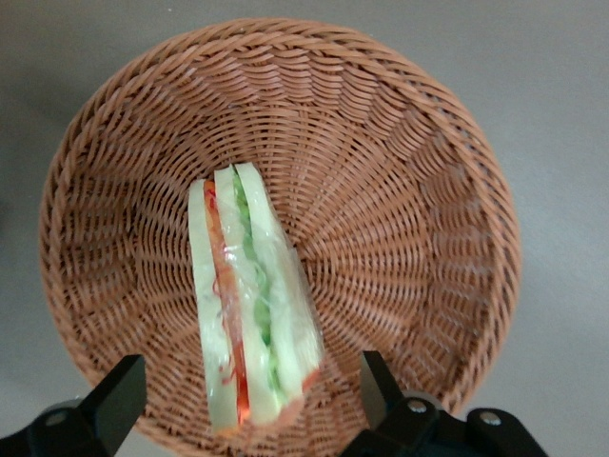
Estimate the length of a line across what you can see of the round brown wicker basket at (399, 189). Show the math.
Actual size ≈ 28.7 cm
Edge pixels: (40, 237), (518, 237)
Size in the image = 518 - 40 = 478 px
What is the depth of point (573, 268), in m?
0.270
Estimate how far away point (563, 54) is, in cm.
24.1
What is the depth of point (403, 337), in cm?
26.8
